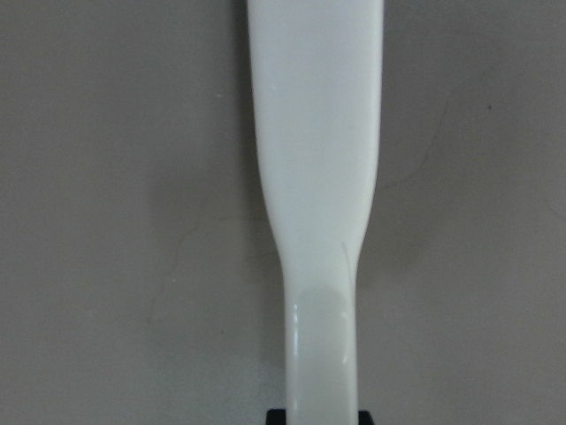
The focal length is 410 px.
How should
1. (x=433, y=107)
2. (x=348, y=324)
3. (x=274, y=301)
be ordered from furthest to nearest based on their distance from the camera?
(x=274, y=301) > (x=433, y=107) > (x=348, y=324)

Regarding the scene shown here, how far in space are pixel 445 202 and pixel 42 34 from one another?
0.193 meters

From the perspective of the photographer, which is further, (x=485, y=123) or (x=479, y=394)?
(x=479, y=394)

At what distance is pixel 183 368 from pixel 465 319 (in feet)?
0.476

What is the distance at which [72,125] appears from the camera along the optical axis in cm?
18.4

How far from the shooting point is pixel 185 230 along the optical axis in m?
0.195

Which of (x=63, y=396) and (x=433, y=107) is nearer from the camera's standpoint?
(x=433, y=107)

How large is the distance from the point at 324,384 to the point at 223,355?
7.5 cm

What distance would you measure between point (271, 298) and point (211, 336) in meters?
0.036

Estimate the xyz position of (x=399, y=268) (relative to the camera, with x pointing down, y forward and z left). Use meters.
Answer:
(0.028, 0.197, -0.055)

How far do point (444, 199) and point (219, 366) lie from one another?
0.139 metres

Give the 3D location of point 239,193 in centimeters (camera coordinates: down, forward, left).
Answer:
(-0.8, 19.0, 2.1)

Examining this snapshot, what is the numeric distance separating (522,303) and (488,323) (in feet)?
0.061

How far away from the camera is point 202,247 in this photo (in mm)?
196

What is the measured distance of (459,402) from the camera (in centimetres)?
21.3

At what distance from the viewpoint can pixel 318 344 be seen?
0.151 m

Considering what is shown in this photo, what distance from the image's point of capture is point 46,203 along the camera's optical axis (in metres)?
0.193

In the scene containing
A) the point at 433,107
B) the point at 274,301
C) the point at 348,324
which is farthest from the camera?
the point at 274,301

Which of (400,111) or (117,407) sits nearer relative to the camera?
(400,111)

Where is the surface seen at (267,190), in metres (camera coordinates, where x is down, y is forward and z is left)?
(-0.008, 0.156, 0.006)

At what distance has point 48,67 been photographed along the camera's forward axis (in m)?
0.179

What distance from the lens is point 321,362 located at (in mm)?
151

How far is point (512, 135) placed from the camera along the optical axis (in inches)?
7.14
